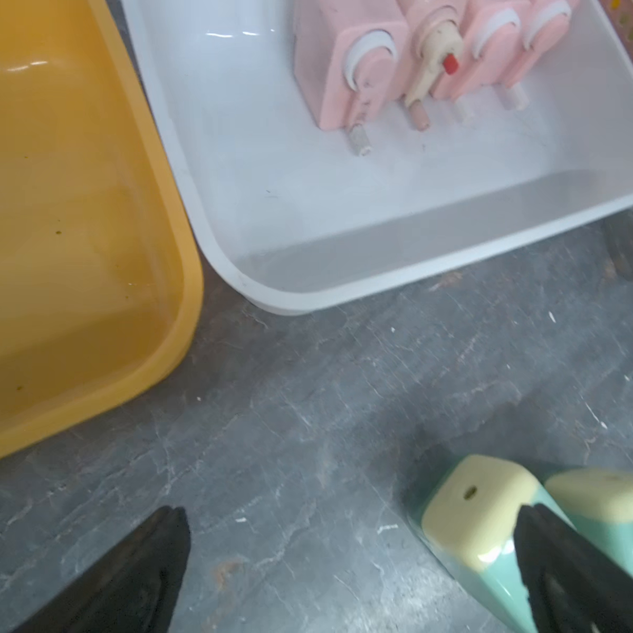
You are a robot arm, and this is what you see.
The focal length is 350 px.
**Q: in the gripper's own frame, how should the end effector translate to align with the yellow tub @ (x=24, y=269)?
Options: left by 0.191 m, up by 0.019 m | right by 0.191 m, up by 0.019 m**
left by 0.191 m, up by 0.019 m

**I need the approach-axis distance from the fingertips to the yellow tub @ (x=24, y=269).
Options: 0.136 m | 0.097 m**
0.136 m

